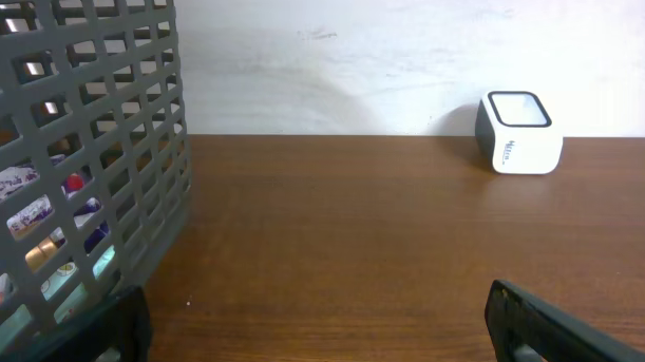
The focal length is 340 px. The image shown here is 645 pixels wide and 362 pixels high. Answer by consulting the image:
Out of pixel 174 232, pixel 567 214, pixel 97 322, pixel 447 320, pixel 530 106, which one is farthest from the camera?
pixel 530 106

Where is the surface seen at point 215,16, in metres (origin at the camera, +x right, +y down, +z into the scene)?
(-0.174, -0.268, 0.552)

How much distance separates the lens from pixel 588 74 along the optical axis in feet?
1.809

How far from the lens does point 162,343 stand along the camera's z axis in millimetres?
271

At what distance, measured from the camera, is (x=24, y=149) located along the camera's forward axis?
167mm

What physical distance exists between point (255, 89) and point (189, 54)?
0.126 m

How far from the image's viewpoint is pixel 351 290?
316mm

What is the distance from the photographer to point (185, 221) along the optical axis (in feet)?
1.304

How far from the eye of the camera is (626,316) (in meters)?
0.287

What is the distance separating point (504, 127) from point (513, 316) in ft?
1.503

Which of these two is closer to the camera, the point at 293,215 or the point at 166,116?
the point at 166,116

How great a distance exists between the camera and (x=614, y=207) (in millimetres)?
419

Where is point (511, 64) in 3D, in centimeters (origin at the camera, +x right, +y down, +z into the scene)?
(30.6, -18.8, 55.4)

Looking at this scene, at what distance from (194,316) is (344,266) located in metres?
0.144

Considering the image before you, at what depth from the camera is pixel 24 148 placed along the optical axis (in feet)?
0.549

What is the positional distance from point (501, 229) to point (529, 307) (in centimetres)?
34.6

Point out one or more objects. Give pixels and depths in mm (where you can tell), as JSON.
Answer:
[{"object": "basket", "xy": [109, 148]}, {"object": "scanner", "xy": [518, 134], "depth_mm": 468}, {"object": "packets", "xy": [29, 215]}]

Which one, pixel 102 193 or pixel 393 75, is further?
pixel 393 75
